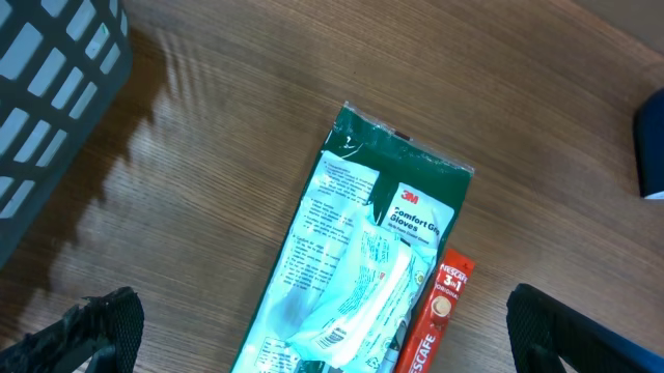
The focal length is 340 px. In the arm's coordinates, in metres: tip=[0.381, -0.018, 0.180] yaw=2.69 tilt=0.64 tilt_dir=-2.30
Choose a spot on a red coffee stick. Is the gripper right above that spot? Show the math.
Red coffee stick: at (454, 269)
Going straight down, the gripper lands at: (287, 262)
Error right in the image ≈ 0.150 m
Error up in the image ≈ -0.007 m
Image right, in the arm's axes = (cos(yaw), sin(yaw)) = (cos(2.69), sin(2.69)) = (-0.900, 0.436)
Image up, in the arm's axes = (-sin(yaw), cos(yaw)) = (-0.436, -0.900)
Move = error right × image right + error up × image up = 0.150 × (-0.900, 0.436) + (-0.007) × (-0.436, -0.900) = (-0.132, 0.072) m
New position = tip + move = (0.381, -0.018) + (-0.132, 0.072) = (0.249, 0.054) m
Length of the move = √((-0.132)² + 0.072²) = 0.150 m
Lined up (within 0.02 m)? 0.150 ≥ 0.02, so no
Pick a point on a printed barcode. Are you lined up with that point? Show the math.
Printed barcode: at (335, 337)
Going straight down, the gripper lands at: (287, 262)
Error right in the image ≈ 0.034 m
Error up in the image ≈ -0.050 m
Image right, in the arm's axes = (cos(yaw), sin(yaw)) = (cos(2.69), sin(2.69)) = (-0.900, 0.436)
Image up, in the arm's axes = (-sin(yaw), cos(yaw)) = (-0.436, -0.900)
Move = error right × image right + error up × image up = 0.034 × (-0.900, 0.436) + (-0.050) × (-0.436, -0.900) = (-0.009, 0.060) m
New position = tip + move = (0.381, -0.018) + (-0.009, 0.060) = (0.372, 0.042) m
Length of the move = √((-0.009)² + 0.060²) = 0.061 m
Lined up (within 0.02 m)? 0.061 ≥ 0.02, so no
